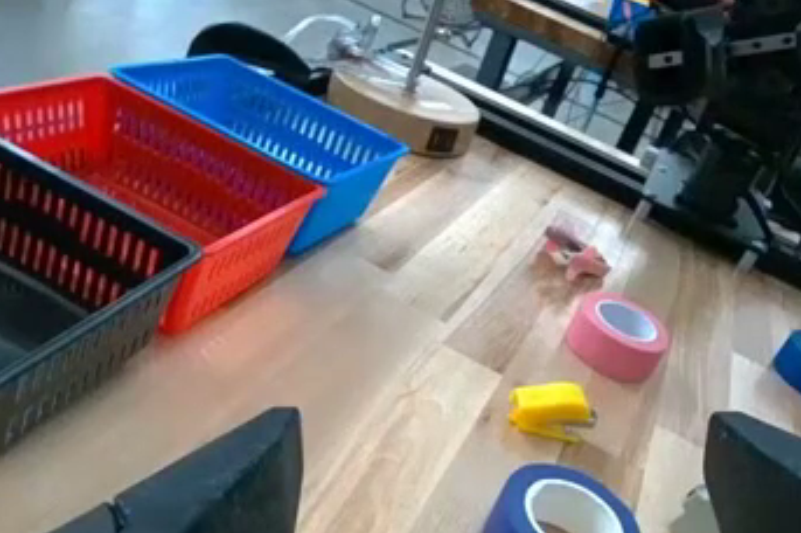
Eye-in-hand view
Q1. Pushing the pink tape roll from its right side in the image, would it travel toward the middle or the edge of the photo?
A1. The middle

Q2. To group a napkin with the pink tape roll, which side of the photo, left or right, should it be placed on?
A2. Right

